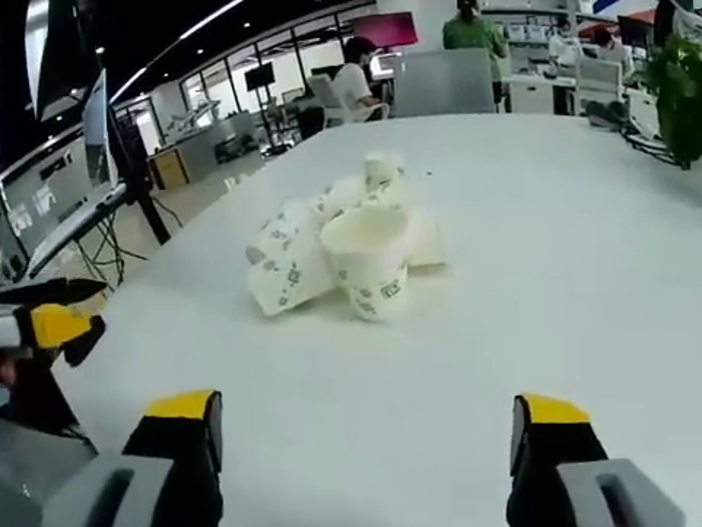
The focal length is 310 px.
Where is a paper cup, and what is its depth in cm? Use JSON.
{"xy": [365, 240], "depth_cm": 24.2}
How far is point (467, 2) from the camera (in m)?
1.496
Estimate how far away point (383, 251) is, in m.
0.234
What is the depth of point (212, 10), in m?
2.816
